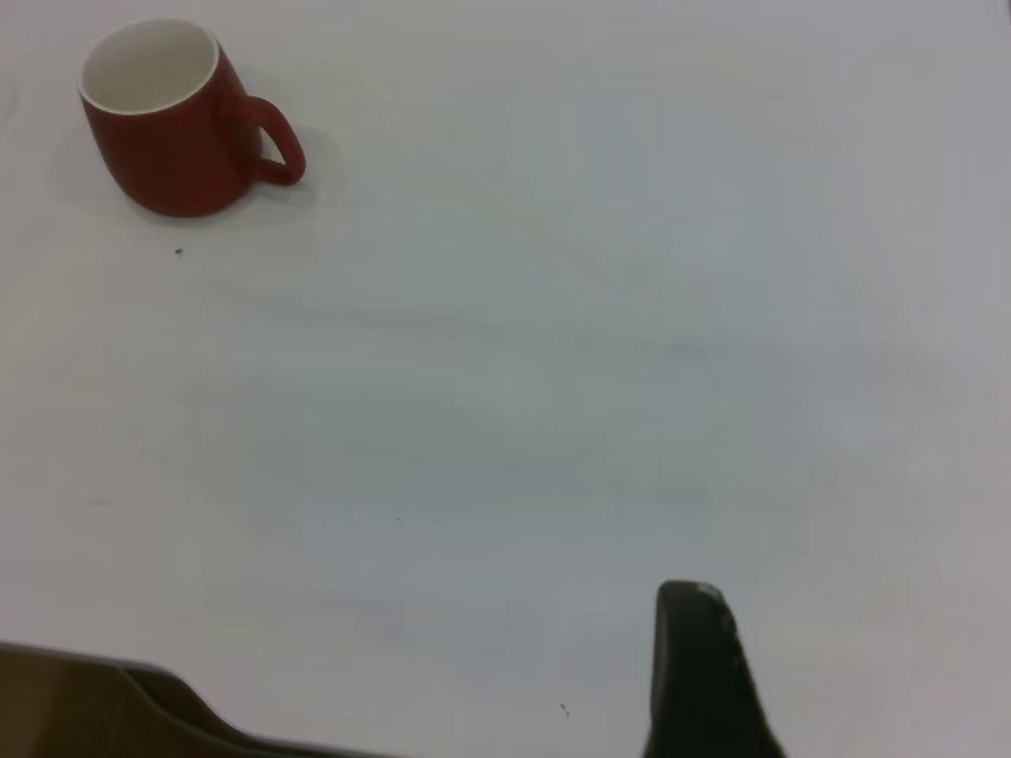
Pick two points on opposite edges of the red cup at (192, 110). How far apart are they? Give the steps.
Actual span: about 9.2 cm
Opposite edges: (98, 147), (244, 91)
Span in pixels = sqrt((244 - 98)^2 + (147 - 91)^2) = 156 px
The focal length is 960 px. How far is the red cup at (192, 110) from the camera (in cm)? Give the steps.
Depth = focal length * actual span / span in pixels = 960 * 9.2 / 156 = 56.6 cm
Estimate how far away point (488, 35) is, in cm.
67.7
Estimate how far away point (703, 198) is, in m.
0.599
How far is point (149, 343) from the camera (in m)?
0.561
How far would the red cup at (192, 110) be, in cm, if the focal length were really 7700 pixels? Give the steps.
Depth = focal length * actual span / span in pixels = 7700 * 9.2 / 156 = 454.1 cm
